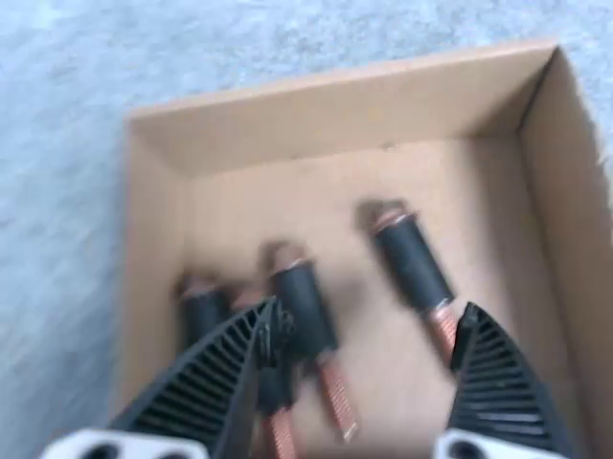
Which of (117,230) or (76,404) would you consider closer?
(76,404)

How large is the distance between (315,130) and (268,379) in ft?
0.32

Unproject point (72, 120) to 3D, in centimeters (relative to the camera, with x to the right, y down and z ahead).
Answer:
(-12.8, -5.7, 22.5)

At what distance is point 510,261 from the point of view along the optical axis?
6.67 inches

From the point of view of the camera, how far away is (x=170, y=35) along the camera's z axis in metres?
0.23

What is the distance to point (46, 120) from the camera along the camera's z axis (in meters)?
0.23

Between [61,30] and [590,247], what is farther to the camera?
[61,30]

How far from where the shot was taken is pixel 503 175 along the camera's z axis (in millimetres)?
180

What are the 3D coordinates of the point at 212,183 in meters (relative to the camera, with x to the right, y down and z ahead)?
(-0.049, -0.022, 0.201)

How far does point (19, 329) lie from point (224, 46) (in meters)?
0.17

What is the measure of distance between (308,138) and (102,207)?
10.6cm

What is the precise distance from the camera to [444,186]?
18.2 cm

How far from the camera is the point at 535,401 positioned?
3.32 inches

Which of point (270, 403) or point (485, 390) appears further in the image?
point (270, 403)

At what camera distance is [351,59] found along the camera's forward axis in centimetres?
20.9

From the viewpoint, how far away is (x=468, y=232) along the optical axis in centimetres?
17.5

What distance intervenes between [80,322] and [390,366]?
0.14m

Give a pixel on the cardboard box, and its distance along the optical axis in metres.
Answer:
(335,105), 0.161 metres
